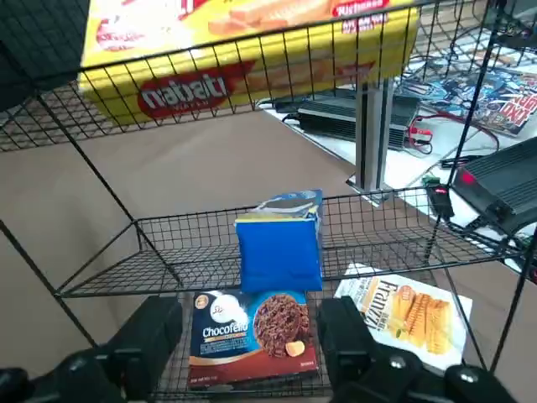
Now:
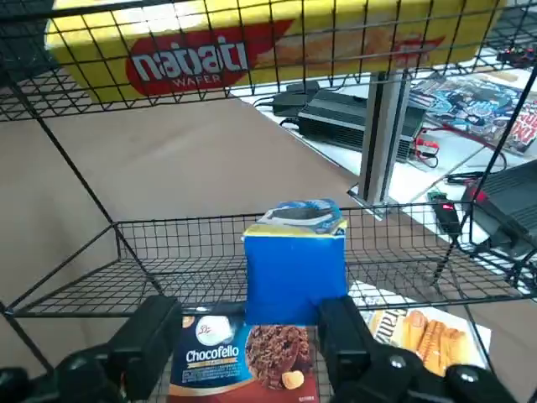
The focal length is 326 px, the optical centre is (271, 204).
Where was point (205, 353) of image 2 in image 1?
[219, 329]
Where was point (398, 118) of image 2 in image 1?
[385, 113]
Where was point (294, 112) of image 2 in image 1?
[295, 108]
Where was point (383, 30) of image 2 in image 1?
[326, 61]
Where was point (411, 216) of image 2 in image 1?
[404, 199]
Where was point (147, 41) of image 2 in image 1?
[151, 82]
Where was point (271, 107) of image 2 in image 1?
[272, 105]
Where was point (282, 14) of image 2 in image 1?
[247, 57]
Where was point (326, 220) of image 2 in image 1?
[306, 207]
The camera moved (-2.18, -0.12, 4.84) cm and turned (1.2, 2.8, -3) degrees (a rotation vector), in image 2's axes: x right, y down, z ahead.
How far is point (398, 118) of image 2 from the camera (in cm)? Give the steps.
In image 1: (385, 113)
Lens distortion: small
Without the rotation = (385, 113) rotated by (-1.2, -2.8, 3) degrees = (371, 127)
Parallax in x = 371 - 398 = -27 px
Pixels from centre = 371 - 271 = 100 px
Depth = (focal length * move right - pixels from centre * move ahead) / parallax = (326 * (-2.18) - 100 * 4.84) / (-27) = (-710.68 - 484) / (-27) = -1194.68 / (-27) = 44.2 cm
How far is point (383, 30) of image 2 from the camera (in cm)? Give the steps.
In image 1: (326, 61)
Lens distortion: small
Without the rotation = (326, 61) rotated by (-1.2, -2.8, 3) degrees = (316, 73)
Parallax in x = 316 - 383 = -67 px
Pixels from centre = 316 - 271 = 45 px
Depth = (focal length * move right - pixels from centre * move ahead) / parallax = (326 * (-2.18) - 45 * 4.84) / (-67) = (-710.68 - 217.8) / (-67) = -928.48 / (-67) = 13.9 cm
